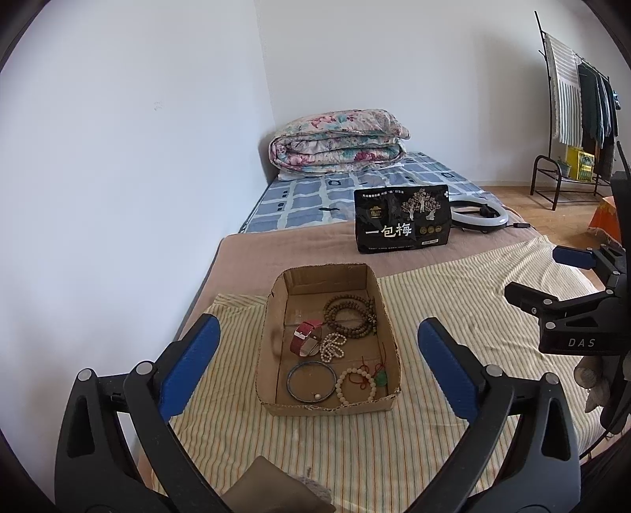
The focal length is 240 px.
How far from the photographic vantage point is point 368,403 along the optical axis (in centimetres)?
22.5

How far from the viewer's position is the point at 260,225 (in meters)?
0.830

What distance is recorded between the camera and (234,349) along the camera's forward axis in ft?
1.229

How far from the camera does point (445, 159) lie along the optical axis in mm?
1624

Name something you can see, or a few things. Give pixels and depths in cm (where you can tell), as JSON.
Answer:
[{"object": "small pale bead string", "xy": [333, 346]}, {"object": "clothes rack", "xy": [576, 111]}, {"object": "striped cloth", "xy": [355, 442], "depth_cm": 23.0}, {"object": "brown wooden bead string", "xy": [349, 314]}, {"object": "black snack bag", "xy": [402, 219], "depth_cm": 54.1}, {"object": "dark bangle", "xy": [312, 381]}]

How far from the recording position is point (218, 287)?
20.77 inches

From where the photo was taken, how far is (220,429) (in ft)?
0.834

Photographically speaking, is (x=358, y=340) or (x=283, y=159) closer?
(x=358, y=340)

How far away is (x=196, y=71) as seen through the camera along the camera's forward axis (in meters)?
0.516

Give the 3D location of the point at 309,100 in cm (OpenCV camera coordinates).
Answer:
(-5.1, -101.8, 145.0)

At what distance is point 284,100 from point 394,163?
0.881m

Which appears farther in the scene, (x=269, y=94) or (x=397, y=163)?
(x=269, y=94)

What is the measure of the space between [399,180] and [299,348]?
943 millimetres

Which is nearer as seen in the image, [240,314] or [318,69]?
[240,314]

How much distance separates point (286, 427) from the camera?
0.260 metres

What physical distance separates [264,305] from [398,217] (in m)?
0.354

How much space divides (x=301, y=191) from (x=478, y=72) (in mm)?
1748

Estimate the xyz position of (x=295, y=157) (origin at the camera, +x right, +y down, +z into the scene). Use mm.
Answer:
(-111, -469, 1183)
